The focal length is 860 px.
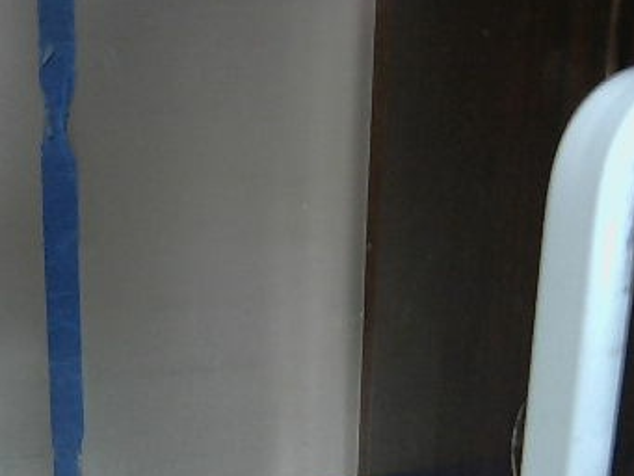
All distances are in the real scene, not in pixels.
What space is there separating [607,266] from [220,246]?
0.515ft

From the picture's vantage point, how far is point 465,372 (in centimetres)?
22.4

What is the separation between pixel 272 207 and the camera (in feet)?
0.897

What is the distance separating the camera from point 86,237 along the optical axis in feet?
0.836

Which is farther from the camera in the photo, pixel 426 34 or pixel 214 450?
pixel 214 450

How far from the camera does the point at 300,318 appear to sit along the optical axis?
28.3cm

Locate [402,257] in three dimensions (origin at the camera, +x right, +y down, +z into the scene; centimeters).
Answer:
(2.5, 0.6, 25.7)

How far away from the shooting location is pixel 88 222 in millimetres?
254

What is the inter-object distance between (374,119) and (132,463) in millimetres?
134

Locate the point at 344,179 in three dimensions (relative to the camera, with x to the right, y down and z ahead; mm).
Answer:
(9, -19, 280)

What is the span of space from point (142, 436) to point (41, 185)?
0.281 ft

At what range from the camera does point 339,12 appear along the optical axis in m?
0.271

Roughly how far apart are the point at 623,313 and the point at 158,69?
164mm

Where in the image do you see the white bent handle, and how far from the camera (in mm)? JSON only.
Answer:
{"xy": [569, 417], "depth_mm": 136}

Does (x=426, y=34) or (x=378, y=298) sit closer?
(x=426, y=34)

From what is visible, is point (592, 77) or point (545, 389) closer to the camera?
point (545, 389)

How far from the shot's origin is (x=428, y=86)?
239 millimetres

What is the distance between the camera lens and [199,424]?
27.7 cm
